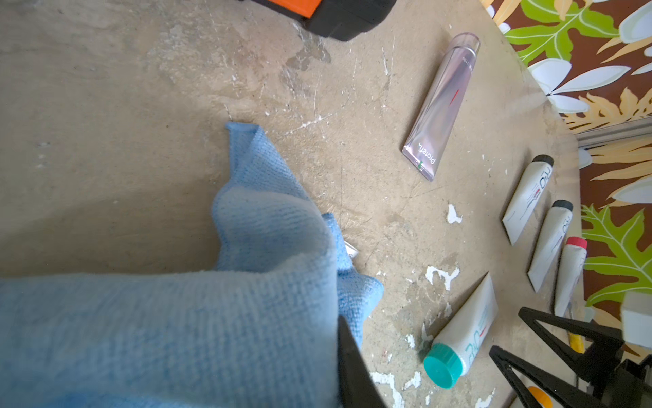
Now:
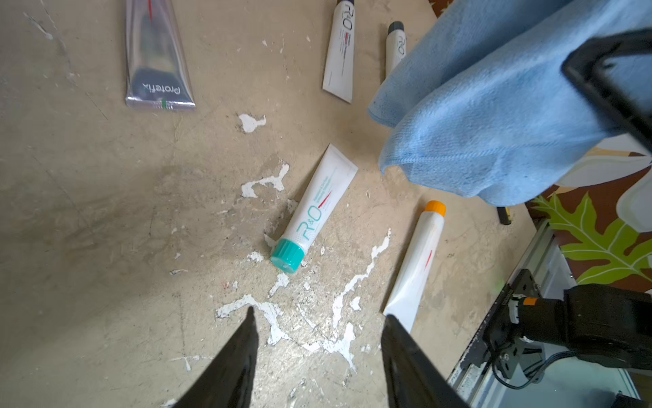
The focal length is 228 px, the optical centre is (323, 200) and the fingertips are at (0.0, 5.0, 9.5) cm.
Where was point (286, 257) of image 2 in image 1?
[449, 366]
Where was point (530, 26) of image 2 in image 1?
out of view
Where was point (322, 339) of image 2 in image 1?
out of view
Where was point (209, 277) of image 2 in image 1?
[378, 335]
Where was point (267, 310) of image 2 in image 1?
[396, 402]
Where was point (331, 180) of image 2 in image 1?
[488, 312]
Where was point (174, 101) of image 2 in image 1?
[425, 166]
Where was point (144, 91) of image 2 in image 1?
[415, 147]
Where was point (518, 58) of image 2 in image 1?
out of view
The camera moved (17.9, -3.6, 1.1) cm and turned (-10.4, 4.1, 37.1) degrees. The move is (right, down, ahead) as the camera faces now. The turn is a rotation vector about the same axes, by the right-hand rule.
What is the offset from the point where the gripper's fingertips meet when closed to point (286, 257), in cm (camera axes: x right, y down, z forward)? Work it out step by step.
In image 1: (449, 366)
Lens distortion: small
With the camera's turn undone = (449, 366) rotated by (10.4, -4.1, -37.1) degrees = (475, 218)
Parallax in x = 475 - 286 = 189 px
Pixels from centre = 475 - 323 = 152 px
Depth = (focal length × move right - pixels from centre × move ahead) / parallax = (228 × 17.9 - 152 × 1.1) / 189 = (4081.2 - 167.2) / 189 = 3914 / 189 = 20.7 cm
Right of the camera ≈ -3.4 cm
Down from the camera ≈ 4.8 cm
From the fingertips = (right, down, depth) - fingertips = (-3.4, 4.8, 20.7) - (0.0, 5.0, 9.5) = (-3.4, -0.2, 11.2) cm
Between the fingers? no
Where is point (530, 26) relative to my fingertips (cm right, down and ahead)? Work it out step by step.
In image 1: out of view, so can't triangulate
Depth ≈ 13.9 cm
Right of the camera ≈ 12.7 cm
Down from the camera ≈ -9.9 cm
From the fingertips = (right, down, depth) - fingertips = (12.7, -9.9, 13.9) - (0.0, 5.0, 9.5) = (12.7, -14.9, 4.4) cm
Between the fingers? no
